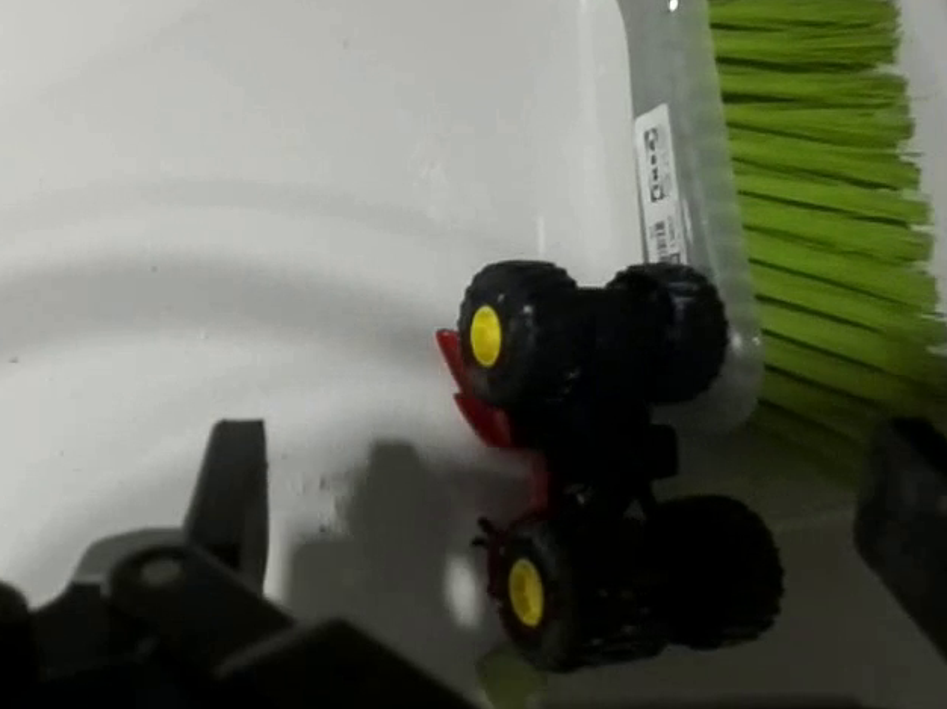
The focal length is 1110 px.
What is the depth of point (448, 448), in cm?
25.2
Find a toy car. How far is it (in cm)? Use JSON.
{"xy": [604, 451], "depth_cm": 23.0}
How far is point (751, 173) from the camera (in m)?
0.256
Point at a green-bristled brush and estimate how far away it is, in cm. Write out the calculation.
Position in the image: (829, 177)
Endpoints: (737, 201), (921, 180)
Span in pixels = sqrt((921 - 737)^2 + (201 - 180)^2) = 185 px
Actual span ≈ 4.2 cm
Distance = focal length * actual span / span in pixels = 1110 * 4.2 / 185 = 25.2 cm
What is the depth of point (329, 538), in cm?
23.9
